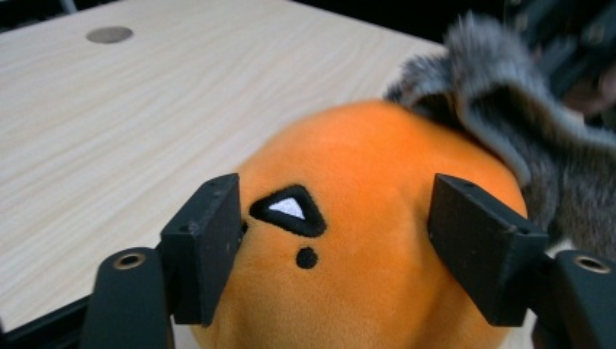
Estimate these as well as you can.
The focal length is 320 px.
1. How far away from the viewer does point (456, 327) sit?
88 millimeters
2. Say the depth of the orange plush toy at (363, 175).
104 millimeters
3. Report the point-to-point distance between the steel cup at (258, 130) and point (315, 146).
This image doesn't seem to have a steel cup in it.
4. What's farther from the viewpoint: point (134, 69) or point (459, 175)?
point (134, 69)
